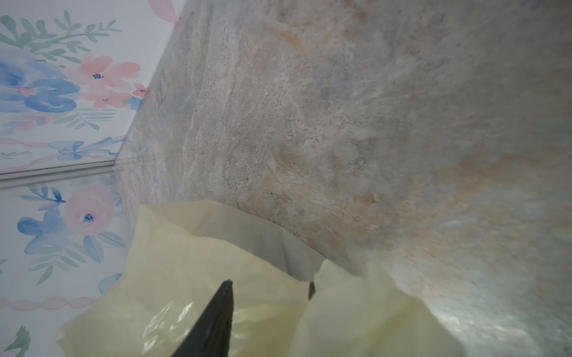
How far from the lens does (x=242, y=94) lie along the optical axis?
193 millimetres

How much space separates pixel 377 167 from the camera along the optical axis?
12.7 cm

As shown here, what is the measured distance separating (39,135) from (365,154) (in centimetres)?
61.1

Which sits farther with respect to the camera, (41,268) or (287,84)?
(41,268)

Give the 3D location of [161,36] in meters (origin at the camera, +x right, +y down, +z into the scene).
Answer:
(-0.154, -0.190, 0.285)

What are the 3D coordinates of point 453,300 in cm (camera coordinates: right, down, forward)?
(10.4, 6.5, 11.3)

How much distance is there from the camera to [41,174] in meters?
0.56

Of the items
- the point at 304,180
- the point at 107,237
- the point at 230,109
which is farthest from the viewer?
the point at 107,237

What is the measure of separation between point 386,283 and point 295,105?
136 mm

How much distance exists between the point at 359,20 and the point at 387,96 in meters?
0.05

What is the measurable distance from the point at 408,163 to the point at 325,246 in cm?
8.5

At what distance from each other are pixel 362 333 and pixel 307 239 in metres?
0.07

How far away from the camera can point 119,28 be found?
0.842ft

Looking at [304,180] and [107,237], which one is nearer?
[304,180]

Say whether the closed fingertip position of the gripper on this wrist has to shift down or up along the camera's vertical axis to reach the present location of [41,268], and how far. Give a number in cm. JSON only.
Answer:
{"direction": "down", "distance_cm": 17.5}

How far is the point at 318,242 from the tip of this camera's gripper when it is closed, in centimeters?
8.4

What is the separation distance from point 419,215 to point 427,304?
5.3 centimetres

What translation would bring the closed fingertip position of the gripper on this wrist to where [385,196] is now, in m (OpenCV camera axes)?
(0.074, -0.040, 0.033)

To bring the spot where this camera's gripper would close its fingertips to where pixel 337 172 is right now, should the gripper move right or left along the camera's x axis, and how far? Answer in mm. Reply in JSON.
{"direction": "right", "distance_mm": 49}

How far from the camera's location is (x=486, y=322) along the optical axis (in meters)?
0.11

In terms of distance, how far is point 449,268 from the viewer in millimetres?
112

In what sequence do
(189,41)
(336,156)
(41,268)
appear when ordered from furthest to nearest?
(41,268)
(189,41)
(336,156)

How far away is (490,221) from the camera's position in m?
0.10

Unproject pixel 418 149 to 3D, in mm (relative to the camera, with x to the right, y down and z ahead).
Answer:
(82, -15, 111)

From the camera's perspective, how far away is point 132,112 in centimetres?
43.7

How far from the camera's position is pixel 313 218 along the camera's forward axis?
0.17 meters

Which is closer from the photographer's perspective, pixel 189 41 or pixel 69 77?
pixel 189 41
